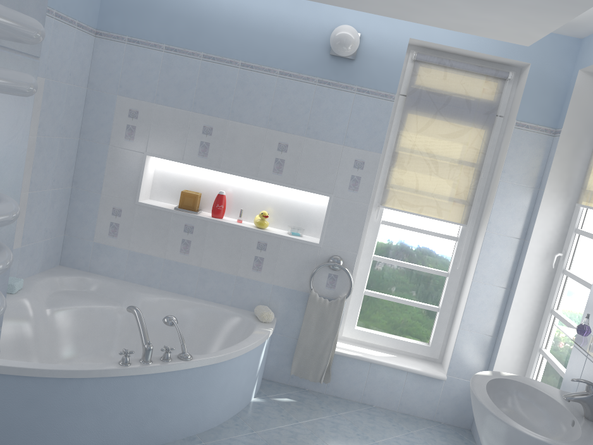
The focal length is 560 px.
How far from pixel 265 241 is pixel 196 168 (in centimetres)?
72

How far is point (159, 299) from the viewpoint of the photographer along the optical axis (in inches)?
146

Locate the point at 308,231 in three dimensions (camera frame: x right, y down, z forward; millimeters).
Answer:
(81, 59, 3886)

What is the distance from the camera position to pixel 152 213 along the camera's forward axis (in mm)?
3788

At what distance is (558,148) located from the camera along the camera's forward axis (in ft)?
11.1

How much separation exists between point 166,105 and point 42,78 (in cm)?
76

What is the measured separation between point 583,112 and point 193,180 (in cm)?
253

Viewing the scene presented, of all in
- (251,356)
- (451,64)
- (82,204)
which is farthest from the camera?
(82,204)

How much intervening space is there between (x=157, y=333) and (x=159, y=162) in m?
1.17

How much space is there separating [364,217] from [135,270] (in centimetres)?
160

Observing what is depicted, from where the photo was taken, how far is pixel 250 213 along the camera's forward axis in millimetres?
3914

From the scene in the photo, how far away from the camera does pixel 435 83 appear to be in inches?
144

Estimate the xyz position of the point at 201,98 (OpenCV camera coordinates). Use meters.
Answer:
(-0.62, -0.80, 3.66)

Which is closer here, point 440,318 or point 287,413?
point 287,413

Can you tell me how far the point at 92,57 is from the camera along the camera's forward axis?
3.70 meters

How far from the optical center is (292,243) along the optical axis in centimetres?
371

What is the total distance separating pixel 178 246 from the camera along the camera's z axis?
3.80 metres

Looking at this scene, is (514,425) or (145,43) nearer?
(514,425)

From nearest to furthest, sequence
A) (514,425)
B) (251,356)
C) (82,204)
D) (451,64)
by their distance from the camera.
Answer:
(514,425) → (251,356) → (451,64) → (82,204)

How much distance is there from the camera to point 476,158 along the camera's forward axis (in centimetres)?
369

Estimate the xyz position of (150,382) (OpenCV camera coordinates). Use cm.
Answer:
(-70, 77, 271)

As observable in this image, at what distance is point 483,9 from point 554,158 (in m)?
1.23

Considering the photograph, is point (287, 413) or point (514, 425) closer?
point (514, 425)
